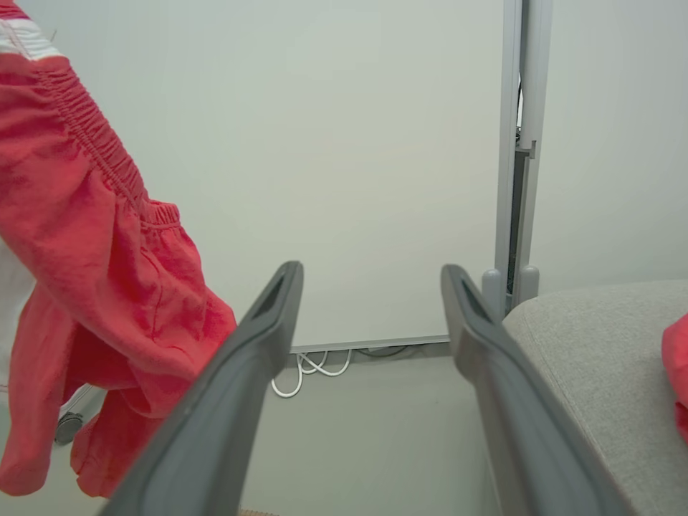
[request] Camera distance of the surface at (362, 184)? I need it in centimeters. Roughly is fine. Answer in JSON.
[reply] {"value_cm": 68}
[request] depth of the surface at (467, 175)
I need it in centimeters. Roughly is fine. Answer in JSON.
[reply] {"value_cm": 66}
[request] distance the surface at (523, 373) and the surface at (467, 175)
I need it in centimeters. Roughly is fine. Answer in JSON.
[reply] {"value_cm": 65}
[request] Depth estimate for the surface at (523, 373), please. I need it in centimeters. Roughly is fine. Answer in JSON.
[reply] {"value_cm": 7}
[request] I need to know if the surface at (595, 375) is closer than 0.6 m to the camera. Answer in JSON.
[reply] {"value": true}
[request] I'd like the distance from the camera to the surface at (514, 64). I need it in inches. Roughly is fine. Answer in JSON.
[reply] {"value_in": 23}
